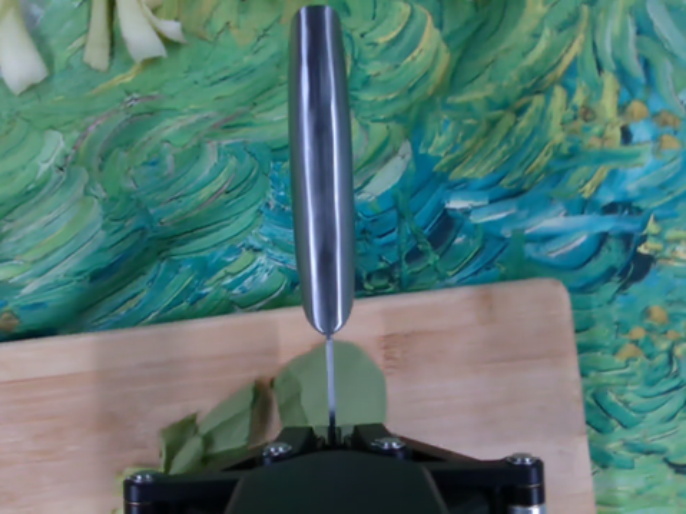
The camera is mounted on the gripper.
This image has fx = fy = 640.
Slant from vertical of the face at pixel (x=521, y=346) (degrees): 89
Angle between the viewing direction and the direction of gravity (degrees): 2
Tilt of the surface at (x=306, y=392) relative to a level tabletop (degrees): 28
